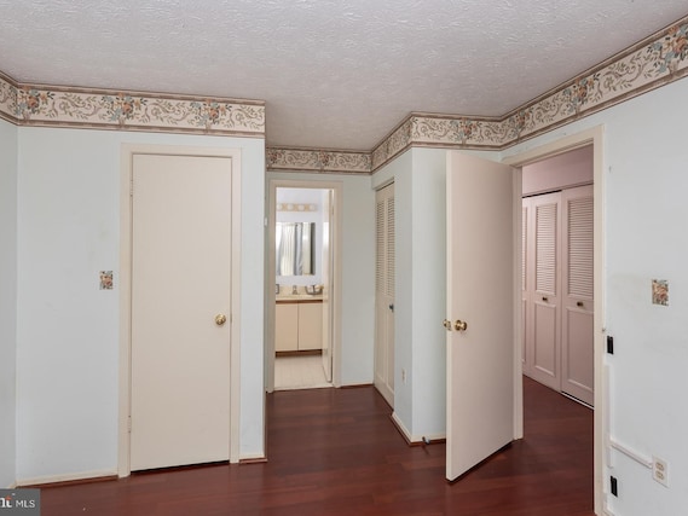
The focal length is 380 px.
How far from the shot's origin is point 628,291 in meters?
1.84

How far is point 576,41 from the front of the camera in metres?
1.74

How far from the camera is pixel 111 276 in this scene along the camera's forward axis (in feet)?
7.54

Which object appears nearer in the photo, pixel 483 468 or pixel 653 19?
pixel 653 19

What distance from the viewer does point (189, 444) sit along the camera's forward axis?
2395mm

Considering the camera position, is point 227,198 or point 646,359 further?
point 227,198

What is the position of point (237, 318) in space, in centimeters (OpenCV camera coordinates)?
(-69, 39, 244)

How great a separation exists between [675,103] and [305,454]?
9.09ft

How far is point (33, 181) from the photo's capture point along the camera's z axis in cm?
222

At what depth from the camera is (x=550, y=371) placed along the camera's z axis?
3.81 meters

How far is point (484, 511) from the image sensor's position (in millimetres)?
2003

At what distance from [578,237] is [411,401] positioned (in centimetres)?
222

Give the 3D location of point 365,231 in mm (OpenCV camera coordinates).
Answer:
(219, -267, 3813)

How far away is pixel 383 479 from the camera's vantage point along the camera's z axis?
2.29 metres

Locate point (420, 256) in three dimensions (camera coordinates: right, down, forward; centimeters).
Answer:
(54, -1, 269)

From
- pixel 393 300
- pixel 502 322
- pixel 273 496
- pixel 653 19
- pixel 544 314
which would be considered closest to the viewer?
pixel 653 19

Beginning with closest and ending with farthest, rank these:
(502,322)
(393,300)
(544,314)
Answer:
(502,322) → (393,300) → (544,314)

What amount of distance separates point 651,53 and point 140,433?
3.37 metres

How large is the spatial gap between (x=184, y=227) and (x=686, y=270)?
2561mm

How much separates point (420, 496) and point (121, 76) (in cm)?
288

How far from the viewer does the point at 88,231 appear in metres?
2.27

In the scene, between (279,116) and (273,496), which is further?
(279,116)

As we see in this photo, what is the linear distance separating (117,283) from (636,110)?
2927 mm
